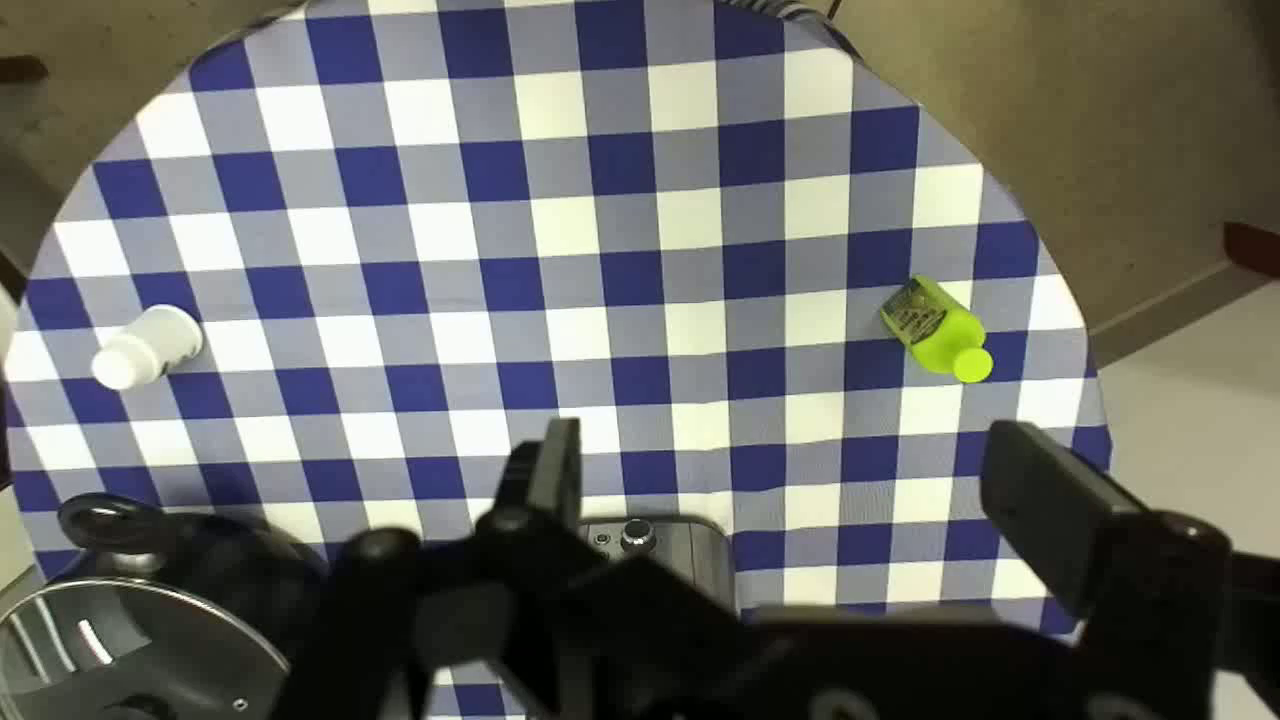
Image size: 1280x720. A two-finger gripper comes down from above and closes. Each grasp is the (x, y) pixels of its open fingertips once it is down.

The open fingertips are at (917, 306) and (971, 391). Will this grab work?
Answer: Yes

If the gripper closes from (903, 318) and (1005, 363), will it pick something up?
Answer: Yes

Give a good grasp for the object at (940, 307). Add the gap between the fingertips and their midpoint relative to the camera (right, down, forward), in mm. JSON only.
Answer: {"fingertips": [[901, 383], [974, 289]], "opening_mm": 70, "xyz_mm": [179, -14, 444]}

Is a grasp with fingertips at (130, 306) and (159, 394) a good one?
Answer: Yes

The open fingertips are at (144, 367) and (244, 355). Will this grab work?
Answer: No

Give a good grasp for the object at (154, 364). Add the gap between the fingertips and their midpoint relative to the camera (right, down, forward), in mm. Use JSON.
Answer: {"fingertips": [[116, 315], [174, 385]], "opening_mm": 61, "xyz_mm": [-357, -8, 529]}

